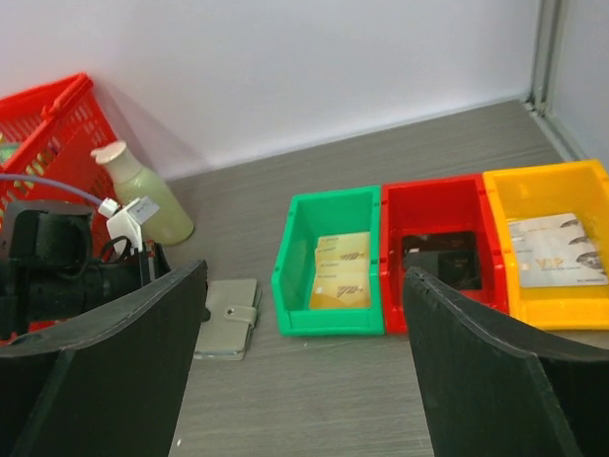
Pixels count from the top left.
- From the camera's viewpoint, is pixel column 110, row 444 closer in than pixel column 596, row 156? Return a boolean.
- True
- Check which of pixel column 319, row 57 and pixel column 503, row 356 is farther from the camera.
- Pixel column 319, row 57.
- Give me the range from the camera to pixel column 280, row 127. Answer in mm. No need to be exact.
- Around 756 millimeters.
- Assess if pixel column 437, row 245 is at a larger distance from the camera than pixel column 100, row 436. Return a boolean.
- True
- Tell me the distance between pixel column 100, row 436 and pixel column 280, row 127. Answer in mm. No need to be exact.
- Around 719 millimeters.
